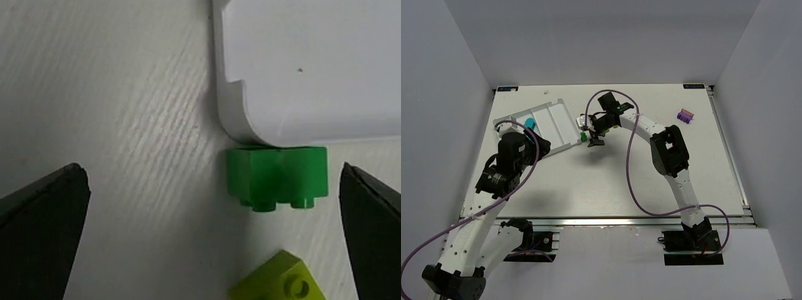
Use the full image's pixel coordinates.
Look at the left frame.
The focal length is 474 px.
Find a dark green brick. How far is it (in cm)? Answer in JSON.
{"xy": [275, 175], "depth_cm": 17.5}
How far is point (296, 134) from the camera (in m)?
0.207
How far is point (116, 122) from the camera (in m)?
0.190
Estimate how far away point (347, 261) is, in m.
0.216
